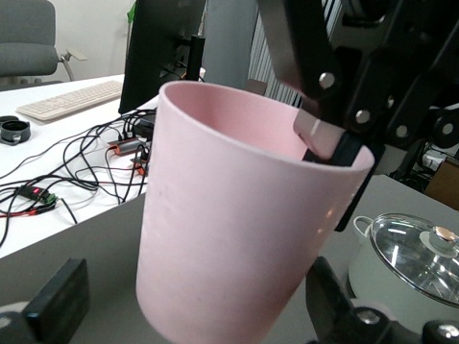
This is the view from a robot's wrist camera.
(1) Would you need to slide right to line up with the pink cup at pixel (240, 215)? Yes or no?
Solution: Yes
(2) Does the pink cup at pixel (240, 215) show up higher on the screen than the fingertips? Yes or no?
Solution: Yes
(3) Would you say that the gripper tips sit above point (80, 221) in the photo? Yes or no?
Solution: No
